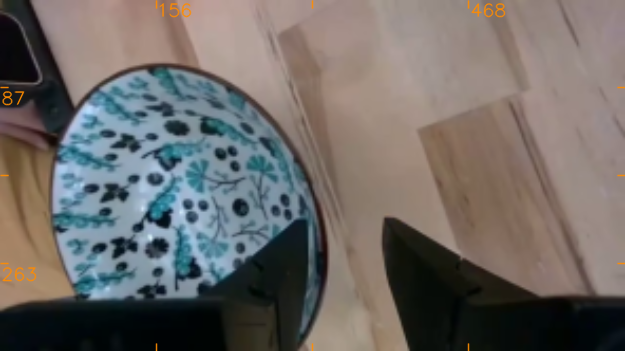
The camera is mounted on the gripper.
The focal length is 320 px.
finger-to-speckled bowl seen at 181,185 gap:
3.5in
